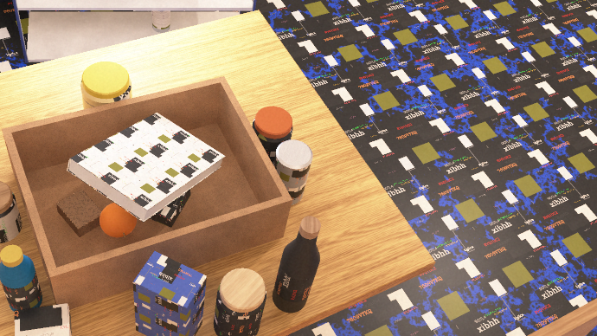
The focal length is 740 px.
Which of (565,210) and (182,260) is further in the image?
(565,210)

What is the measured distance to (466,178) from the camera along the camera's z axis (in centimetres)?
230.9

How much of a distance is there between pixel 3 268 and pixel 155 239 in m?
0.222

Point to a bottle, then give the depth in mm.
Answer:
(19,279), 1098 mm

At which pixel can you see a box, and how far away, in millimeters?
(80, 212), 1270 millimeters

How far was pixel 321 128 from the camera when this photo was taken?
150.6cm

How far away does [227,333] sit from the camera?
3.818 ft

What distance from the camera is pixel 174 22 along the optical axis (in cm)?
252.1

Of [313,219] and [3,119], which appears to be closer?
[313,219]

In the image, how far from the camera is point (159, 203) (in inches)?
45.78

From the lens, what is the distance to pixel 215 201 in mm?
1357

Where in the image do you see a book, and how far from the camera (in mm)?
(146, 165), 1214 mm

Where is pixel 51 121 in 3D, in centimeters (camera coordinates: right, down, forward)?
(-42.1, -7.9, 126.6)

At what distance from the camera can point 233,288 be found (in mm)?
1112

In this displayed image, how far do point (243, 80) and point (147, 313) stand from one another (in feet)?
1.980

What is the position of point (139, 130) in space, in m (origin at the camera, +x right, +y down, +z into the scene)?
(-0.275, -0.065, 1.284)

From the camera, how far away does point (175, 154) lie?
1.265m

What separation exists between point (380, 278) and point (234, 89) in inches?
19.96

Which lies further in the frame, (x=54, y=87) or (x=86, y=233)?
(x=54, y=87)

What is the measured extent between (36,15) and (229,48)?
1.128 metres
